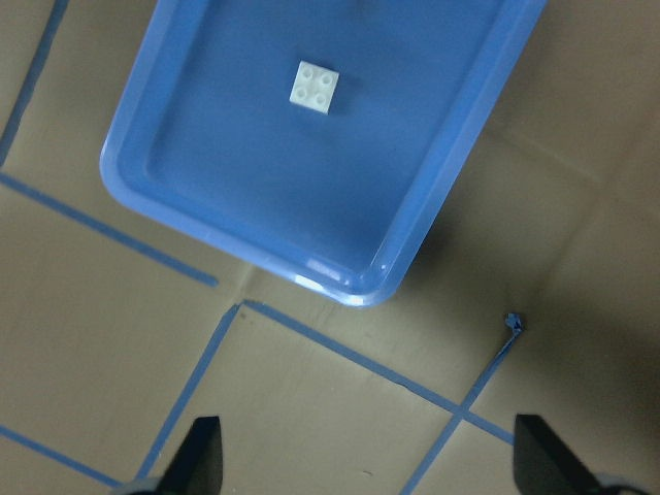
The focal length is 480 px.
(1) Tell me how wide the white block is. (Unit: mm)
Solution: Around 32 mm.
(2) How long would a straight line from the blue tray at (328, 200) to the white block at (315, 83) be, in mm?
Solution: Around 98 mm.
